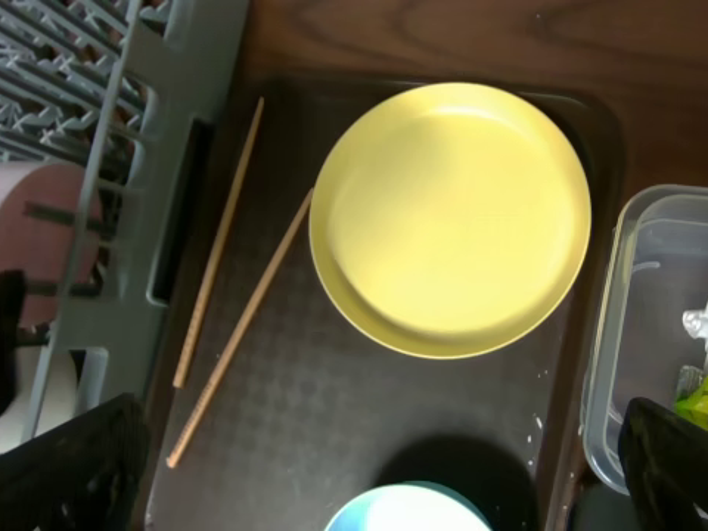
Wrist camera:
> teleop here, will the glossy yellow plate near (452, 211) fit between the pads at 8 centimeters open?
No
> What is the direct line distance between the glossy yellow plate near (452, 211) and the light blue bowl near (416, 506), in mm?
195 millimeters
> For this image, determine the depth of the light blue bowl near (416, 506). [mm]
302 millimeters
